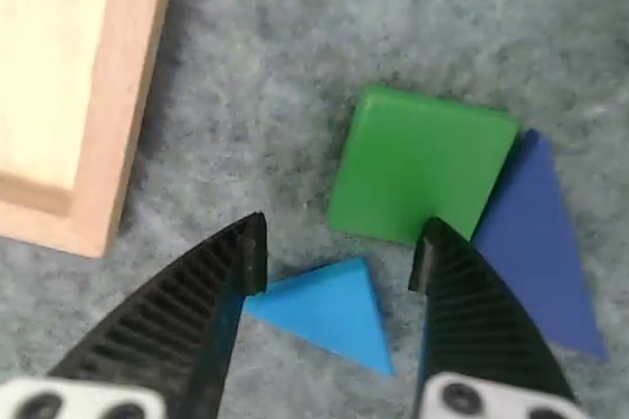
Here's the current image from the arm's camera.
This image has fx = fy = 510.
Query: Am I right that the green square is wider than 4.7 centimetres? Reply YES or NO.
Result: NO
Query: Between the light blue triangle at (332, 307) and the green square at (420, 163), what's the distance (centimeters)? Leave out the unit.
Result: 4.6
